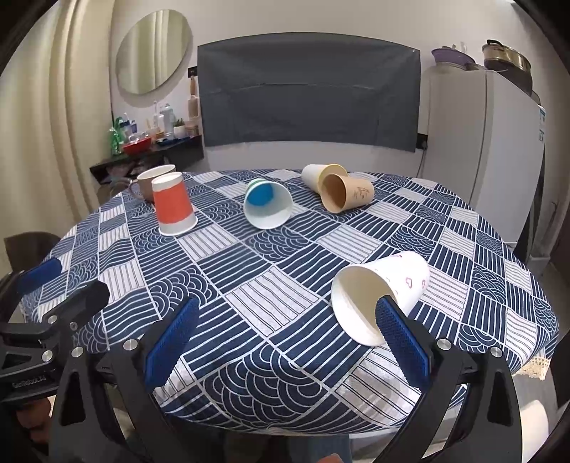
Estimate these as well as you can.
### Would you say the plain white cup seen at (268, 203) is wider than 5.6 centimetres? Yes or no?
yes

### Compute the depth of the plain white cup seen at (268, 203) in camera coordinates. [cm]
The camera is 35.8 centimetres from the plain white cup seen at (268, 203).

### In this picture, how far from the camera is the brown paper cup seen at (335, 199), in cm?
The camera is 40.7 centimetres from the brown paper cup seen at (335, 199).

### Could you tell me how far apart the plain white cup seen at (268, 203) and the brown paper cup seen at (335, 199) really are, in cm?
Somewhere around 13.5 centimetres.

